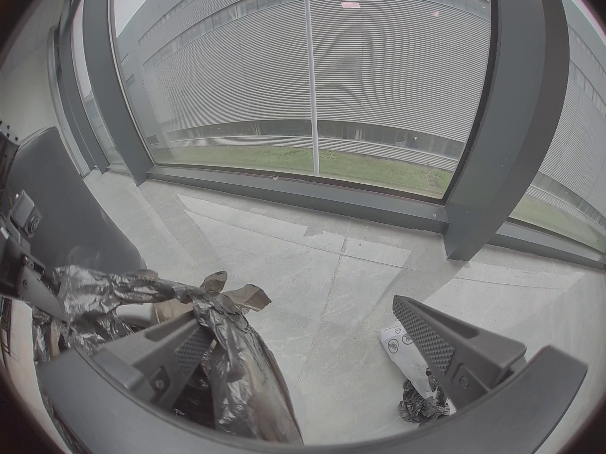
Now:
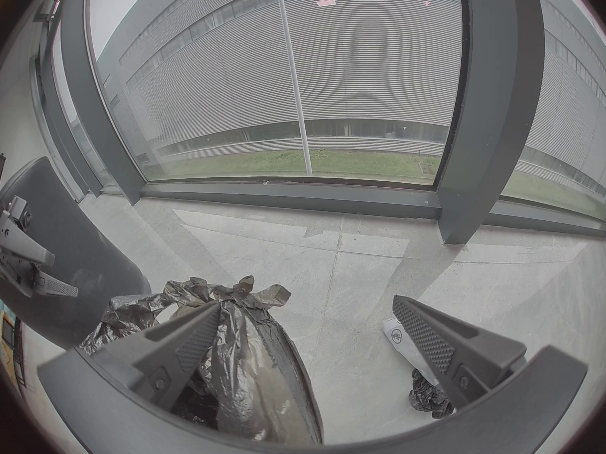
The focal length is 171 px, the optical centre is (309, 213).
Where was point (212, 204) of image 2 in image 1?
[218, 193]
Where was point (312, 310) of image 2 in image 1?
[310, 311]
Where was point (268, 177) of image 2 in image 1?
[278, 173]
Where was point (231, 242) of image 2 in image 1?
[234, 234]
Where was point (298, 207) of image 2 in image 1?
[306, 207]
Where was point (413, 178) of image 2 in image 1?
[419, 189]
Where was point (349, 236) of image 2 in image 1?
[354, 241]
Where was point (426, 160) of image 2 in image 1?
[433, 172]
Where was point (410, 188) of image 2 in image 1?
[419, 199]
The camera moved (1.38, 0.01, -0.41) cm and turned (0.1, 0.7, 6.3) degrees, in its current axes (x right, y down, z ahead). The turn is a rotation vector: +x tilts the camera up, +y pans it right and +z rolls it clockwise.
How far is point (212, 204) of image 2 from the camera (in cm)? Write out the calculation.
In image 1: (218, 193)
Lens distortion: too large to triangulate
Depth by eye ≈ 58.8 cm
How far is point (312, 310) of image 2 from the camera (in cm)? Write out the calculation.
In image 1: (310, 311)
Lens distortion: too large to triangulate
Depth by eye ≈ 29.2 cm
